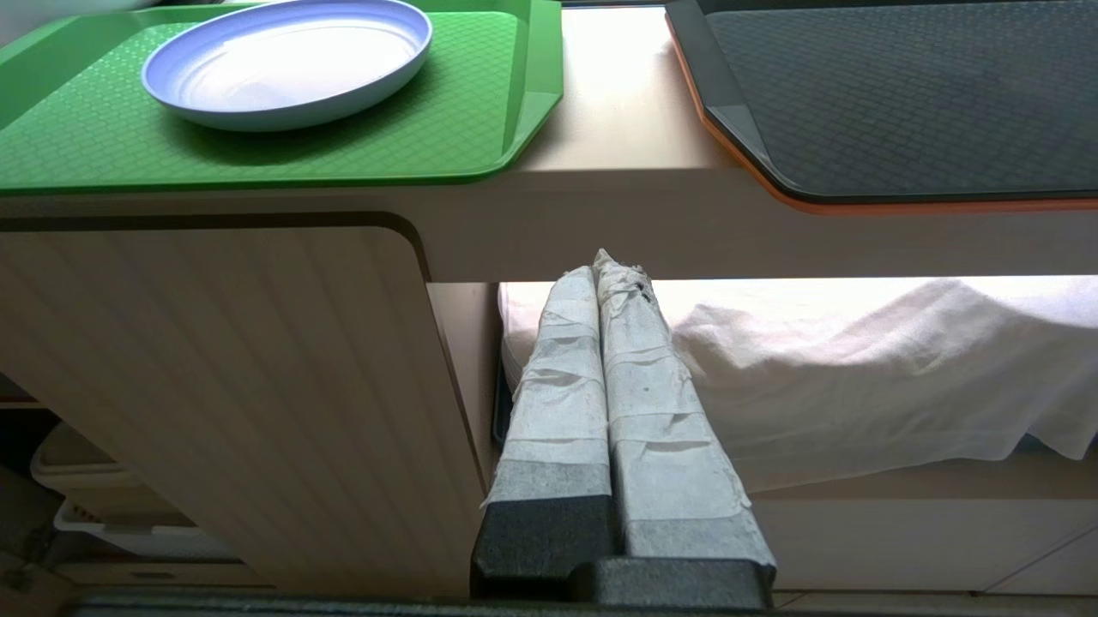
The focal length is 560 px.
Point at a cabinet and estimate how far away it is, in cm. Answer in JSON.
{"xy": [215, 386], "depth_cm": 49.3}
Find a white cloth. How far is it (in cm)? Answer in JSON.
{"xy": [857, 369], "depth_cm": 59.3}
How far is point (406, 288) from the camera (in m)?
0.390
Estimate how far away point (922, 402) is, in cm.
63.9
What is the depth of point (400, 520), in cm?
71.2
